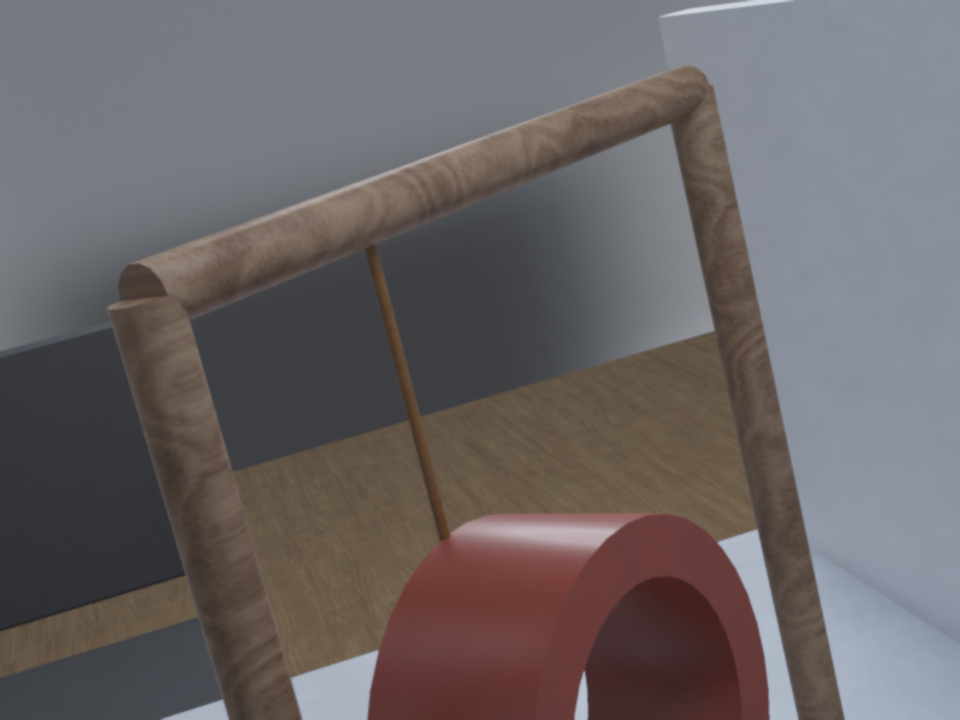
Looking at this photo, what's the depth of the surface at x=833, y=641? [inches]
32.6 inches
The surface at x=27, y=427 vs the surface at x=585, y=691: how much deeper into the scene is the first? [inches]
44.9 inches
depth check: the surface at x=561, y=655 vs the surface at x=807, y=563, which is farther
the surface at x=807, y=563
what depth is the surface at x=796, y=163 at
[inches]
32.2 inches
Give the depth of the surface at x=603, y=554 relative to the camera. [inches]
14.9 inches
